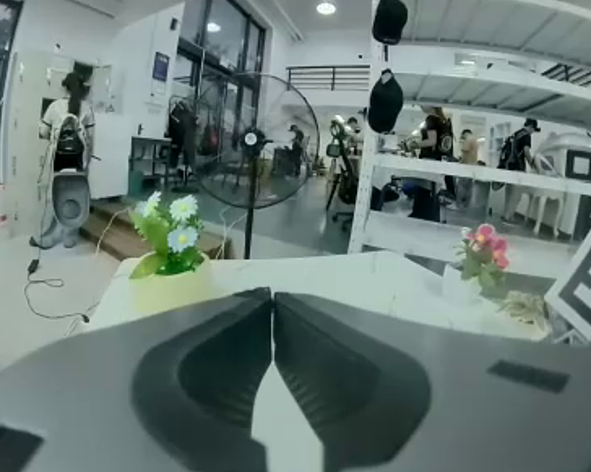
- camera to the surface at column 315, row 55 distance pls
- 237.0 inches
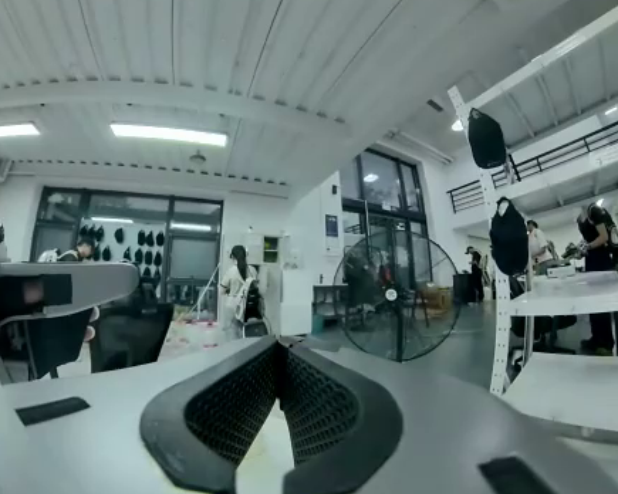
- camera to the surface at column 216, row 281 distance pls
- 132.5 inches
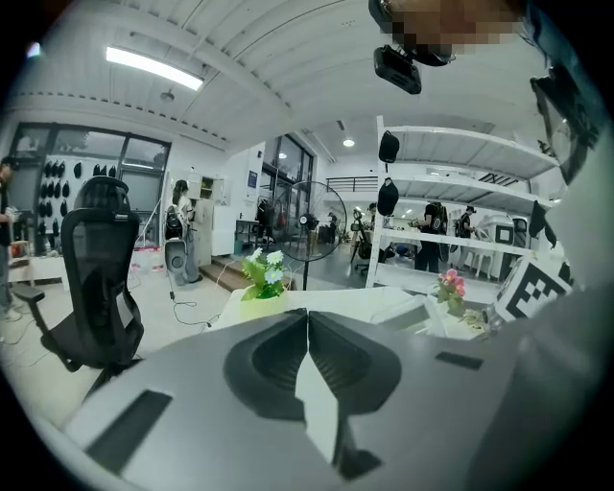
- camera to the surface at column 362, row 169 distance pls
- 252.5 inches
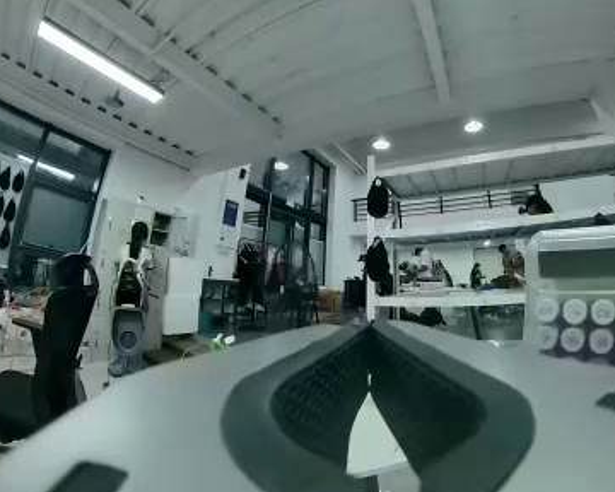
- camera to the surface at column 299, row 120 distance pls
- 107.7 inches
